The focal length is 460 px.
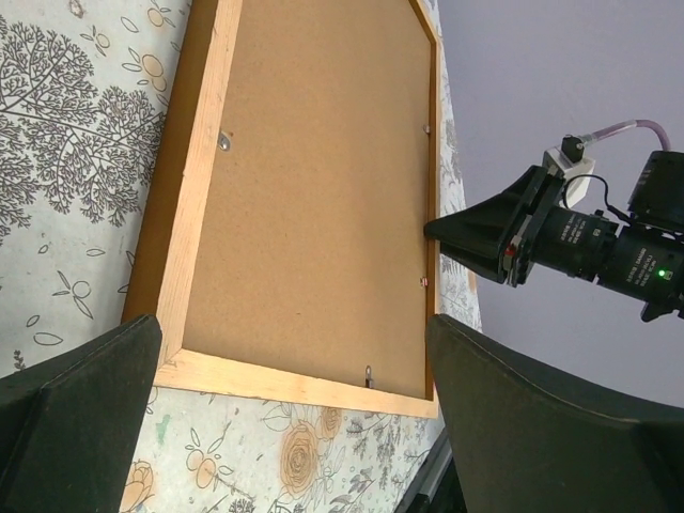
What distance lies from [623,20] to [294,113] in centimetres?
56.0

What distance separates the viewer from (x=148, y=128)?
0.193 m

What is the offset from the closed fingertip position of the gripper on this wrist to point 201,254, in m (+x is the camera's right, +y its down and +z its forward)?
(-0.048, -0.021, 0.053)

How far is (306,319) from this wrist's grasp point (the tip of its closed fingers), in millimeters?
122

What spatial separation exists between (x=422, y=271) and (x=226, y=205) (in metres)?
0.275

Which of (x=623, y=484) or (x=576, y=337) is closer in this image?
(x=623, y=484)

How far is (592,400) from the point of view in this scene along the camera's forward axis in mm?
79

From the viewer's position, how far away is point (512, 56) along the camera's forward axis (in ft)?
2.236

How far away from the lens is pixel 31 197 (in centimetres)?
14.6

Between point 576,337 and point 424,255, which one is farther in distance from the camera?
point 576,337

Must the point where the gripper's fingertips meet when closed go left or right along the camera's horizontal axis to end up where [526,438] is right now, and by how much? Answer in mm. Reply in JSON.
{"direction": "right", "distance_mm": 50}

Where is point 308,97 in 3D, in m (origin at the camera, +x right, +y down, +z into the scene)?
(-0.023, -0.104, 0.301)

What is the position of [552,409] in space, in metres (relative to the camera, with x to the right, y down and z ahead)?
(0.035, 0.026, 0.080)

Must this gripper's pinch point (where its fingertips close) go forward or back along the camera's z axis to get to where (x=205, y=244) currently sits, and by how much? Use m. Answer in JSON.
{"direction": "forward", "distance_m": 0.055}

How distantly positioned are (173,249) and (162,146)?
5.2 cm

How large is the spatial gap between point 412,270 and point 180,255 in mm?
286

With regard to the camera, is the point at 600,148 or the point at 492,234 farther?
the point at 600,148

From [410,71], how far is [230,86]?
0.319m

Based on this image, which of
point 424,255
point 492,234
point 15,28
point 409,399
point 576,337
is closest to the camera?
point 15,28

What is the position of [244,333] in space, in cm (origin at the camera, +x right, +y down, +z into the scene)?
(-4.8, 3.8, 22.1)

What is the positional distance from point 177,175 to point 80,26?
6.7 centimetres

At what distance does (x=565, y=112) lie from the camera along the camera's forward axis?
0.667 m

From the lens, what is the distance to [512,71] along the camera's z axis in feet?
2.246

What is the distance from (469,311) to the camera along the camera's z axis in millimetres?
649

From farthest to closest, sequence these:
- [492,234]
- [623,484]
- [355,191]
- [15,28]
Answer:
[492,234] → [355,191] → [15,28] → [623,484]

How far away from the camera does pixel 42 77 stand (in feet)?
0.502

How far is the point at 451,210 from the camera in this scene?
61.8 cm
